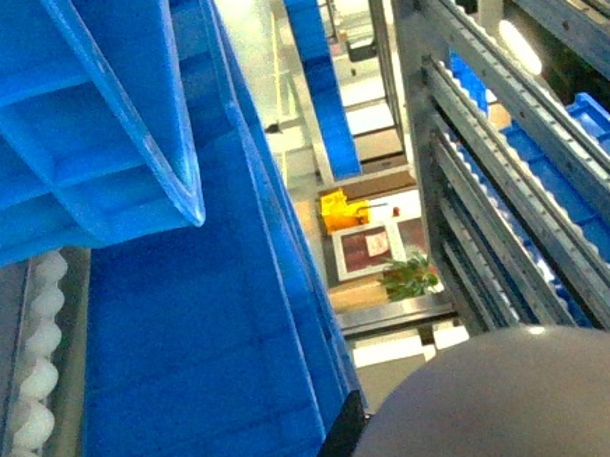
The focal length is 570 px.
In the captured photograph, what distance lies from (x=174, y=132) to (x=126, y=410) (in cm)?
25.2

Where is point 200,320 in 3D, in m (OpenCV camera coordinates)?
(-0.078, 0.070, 0.425)

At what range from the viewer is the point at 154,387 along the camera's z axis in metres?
0.39

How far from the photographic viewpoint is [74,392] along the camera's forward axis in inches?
16.82

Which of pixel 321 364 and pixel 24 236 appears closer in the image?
pixel 24 236

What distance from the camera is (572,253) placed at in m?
0.70

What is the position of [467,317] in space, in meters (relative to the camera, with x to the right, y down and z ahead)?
(0.368, 0.202, 1.233)

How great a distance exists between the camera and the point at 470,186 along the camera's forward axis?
3.376ft

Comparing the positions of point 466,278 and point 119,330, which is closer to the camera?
point 119,330

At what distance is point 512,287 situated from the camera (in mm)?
999

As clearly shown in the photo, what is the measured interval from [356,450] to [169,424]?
1.037 feet

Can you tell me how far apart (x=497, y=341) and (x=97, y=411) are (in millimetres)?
371

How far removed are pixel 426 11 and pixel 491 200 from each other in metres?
0.33

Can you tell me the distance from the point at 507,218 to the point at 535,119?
0.32 metres

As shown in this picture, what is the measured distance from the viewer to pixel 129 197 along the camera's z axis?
0.543 ft

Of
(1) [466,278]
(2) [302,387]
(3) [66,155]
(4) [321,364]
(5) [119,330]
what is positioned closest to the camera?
(3) [66,155]

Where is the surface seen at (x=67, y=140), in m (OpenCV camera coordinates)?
(-0.057, -0.021, 0.143)

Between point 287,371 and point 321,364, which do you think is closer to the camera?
point 287,371

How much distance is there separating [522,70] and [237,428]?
593mm

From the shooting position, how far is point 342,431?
0.318ft

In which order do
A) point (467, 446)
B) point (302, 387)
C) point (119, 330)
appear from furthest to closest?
point (119, 330) > point (302, 387) > point (467, 446)

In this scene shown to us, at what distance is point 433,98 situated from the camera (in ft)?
3.44

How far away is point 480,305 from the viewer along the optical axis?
45.77 inches
